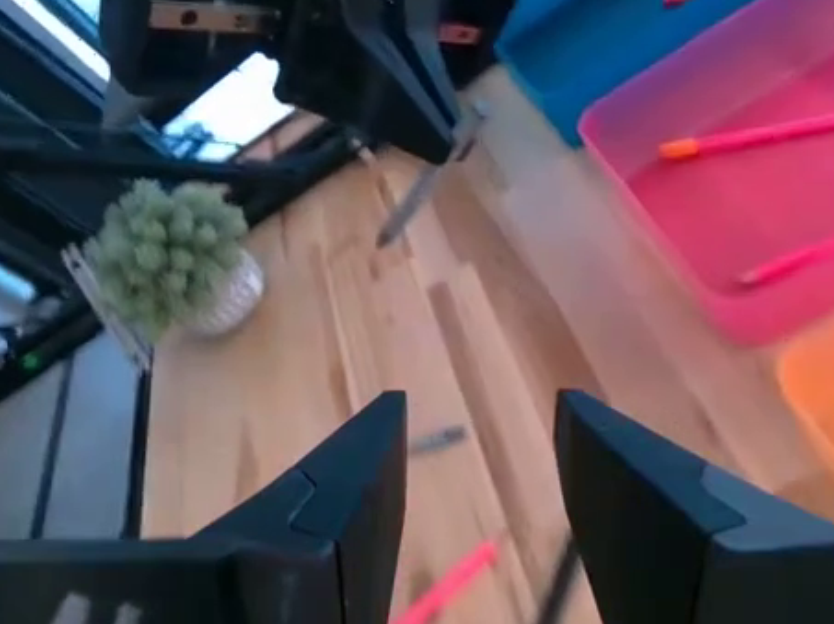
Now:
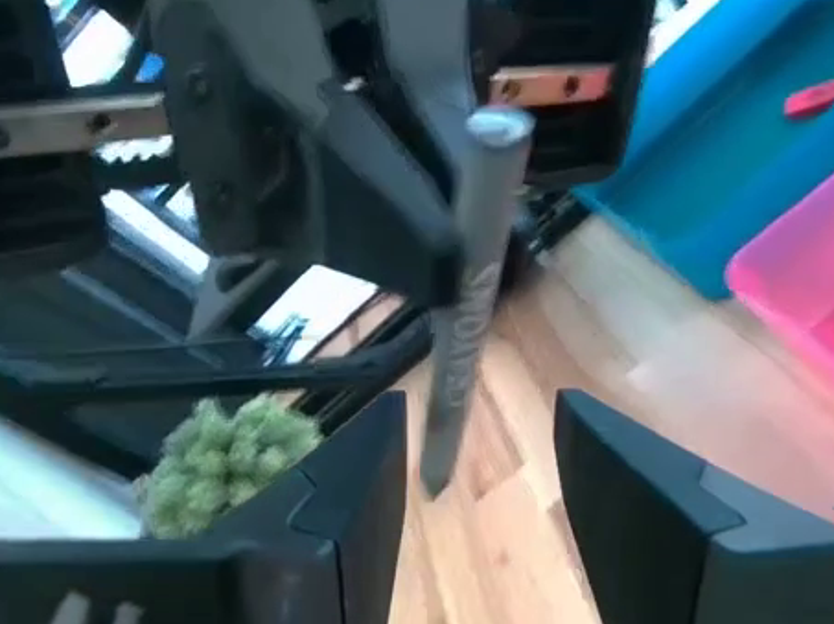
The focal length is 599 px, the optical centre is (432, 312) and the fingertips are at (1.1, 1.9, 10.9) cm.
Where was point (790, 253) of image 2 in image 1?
[624, 114]
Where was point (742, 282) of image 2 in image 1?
[588, 134]
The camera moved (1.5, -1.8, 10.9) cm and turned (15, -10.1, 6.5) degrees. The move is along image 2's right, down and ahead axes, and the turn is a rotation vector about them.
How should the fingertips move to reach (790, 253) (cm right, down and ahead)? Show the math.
In image 1: (624, 114)
Lens distortion: small
Corrected for the turn = (624, 114) rotated by (-15, 10.1, -6.5) degrees = (718, 243)
Shift in x = 718 − 790 = -72 px
Pixels from centre = 718 − 432 = 286 px
Depth = (focal length × move right − pixels from centre × move ahead) / shift = (599 × 1.5 − 286 × 10.9) / (-72) = (898.5 − 3117.4) / (-72) = -2218.9 / (-72) = 30.8 cm
Right of the camera ≈ 18.6 cm
Down from the camera ≈ -3.1 cm
Offset = (right, down, depth) − fingertips = (18.6, -3.1, 30.8) − (1.1, 1.9, 10.9) = (17.5, -5.0, 19.9) cm
Between the fingers? no
